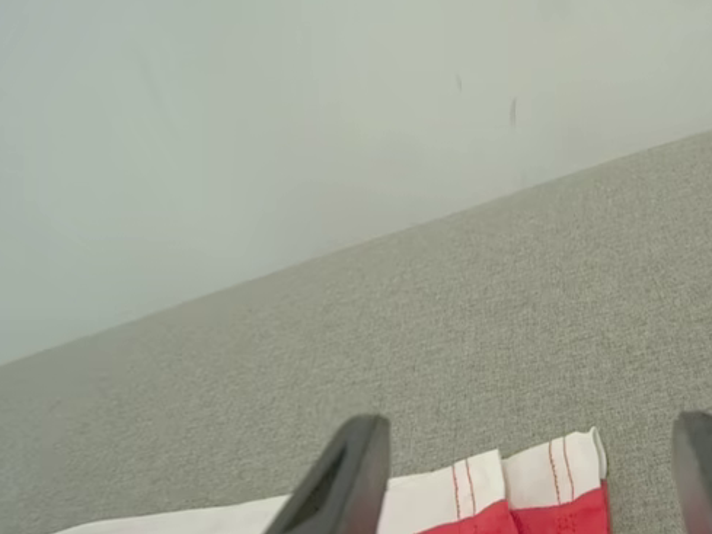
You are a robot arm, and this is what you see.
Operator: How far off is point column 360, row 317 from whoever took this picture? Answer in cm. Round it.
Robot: approximately 38 cm
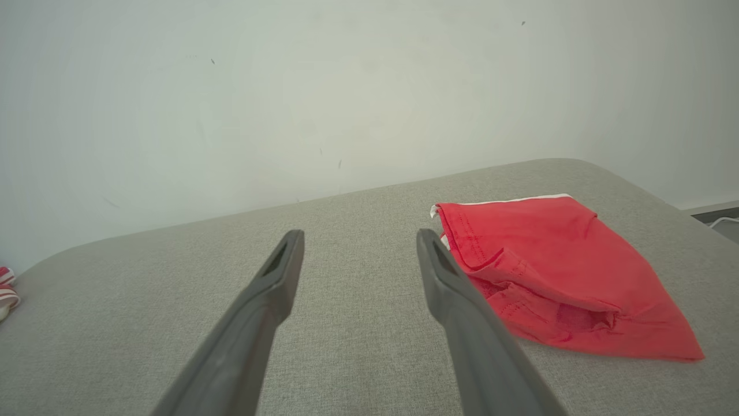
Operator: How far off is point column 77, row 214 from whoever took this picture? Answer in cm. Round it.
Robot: approximately 67 cm
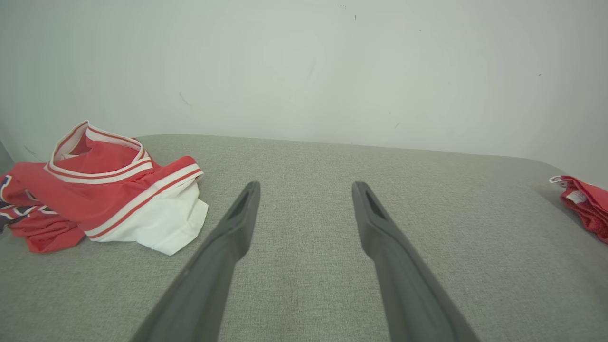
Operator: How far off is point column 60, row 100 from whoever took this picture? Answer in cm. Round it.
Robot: approximately 55 cm
